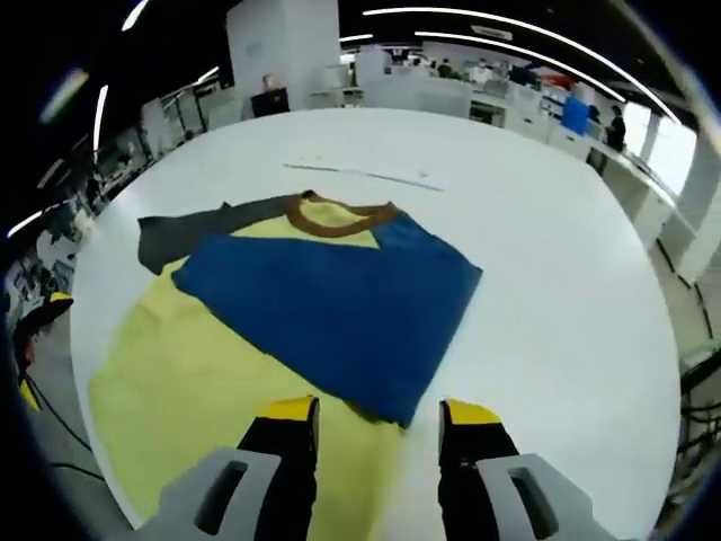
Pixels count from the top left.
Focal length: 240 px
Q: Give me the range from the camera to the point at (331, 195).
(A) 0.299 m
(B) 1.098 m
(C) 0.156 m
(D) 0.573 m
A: (A)
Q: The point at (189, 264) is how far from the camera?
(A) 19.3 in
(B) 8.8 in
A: (B)
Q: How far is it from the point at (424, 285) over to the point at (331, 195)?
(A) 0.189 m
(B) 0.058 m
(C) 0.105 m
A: (A)
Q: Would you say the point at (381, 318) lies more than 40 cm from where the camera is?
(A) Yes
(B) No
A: (B)
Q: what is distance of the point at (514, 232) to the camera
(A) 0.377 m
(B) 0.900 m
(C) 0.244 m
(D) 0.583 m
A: (C)
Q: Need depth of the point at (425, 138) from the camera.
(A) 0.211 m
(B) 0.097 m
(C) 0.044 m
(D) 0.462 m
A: (D)
